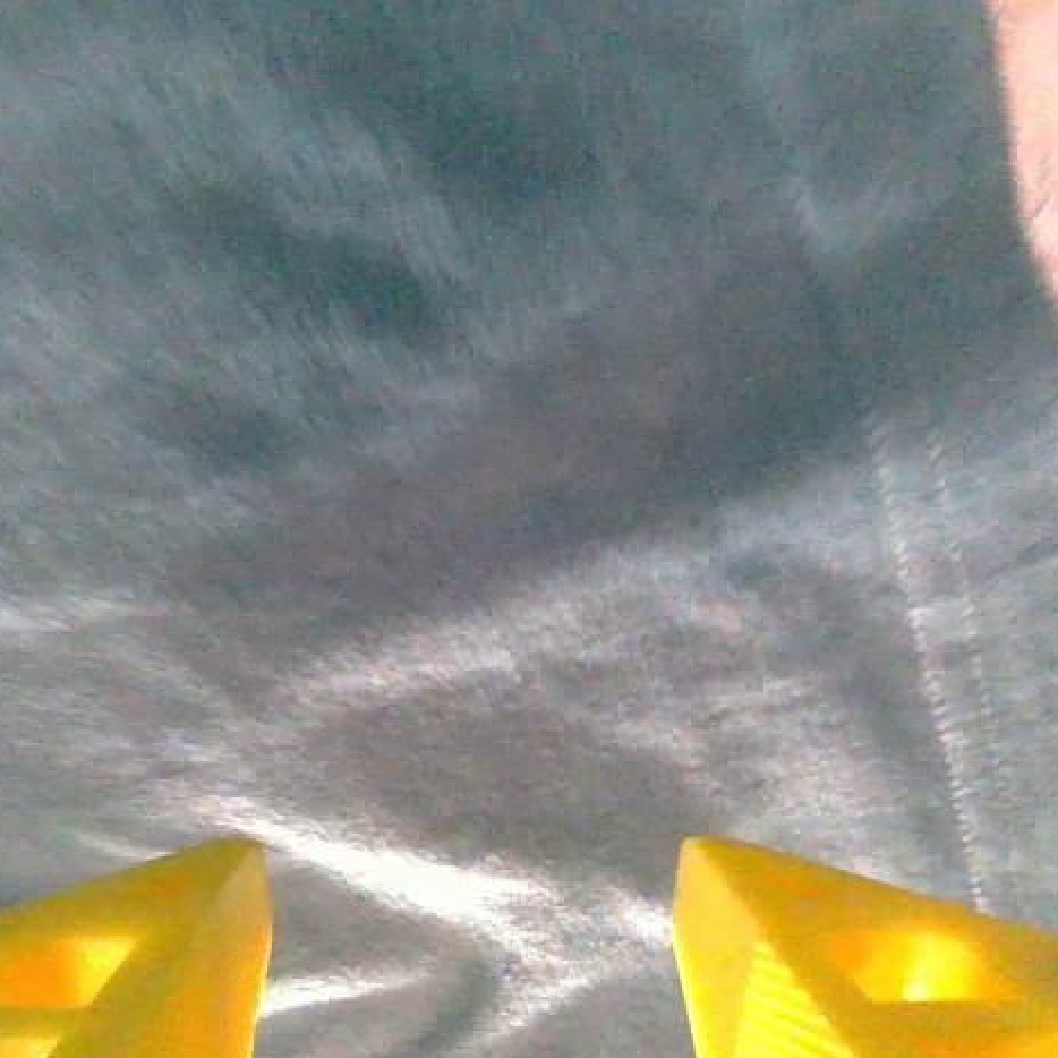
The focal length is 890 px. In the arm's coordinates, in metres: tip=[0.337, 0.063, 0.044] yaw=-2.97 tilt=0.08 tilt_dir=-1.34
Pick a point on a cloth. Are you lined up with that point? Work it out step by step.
Cloth: at (467, 454)
Spot straight below the gripper: (471, 700)
Gap right in the picture ≈ 0.000 m
Gap up in the picture ≈ 0.036 m
Picture right, in the arm's axes = (cos(yaw), sin(yaw)) = (cos(-2.97), sin(-2.97)) = (-0.985, -0.171)
Picture up, in the arm's axes = (-sin(yaw), cos(yaw)) = (0.171, -0.985)
Move = gap right * picture right + gap up * picture up = 0.000 * (-0.985, -0.171) + 0.036 * (0.171, -0.985) = (0.006, -0.035) m
Goal = tip + move = (0.337, 0.063) + (0.006, -0.035) = (0.343, 0.028) m
Distance to move = sqrt(0.006^2 + (-0.035)^2) = 0.036 m
Lined up (within 0.02 m)? 0.036 >= 0.02, so no
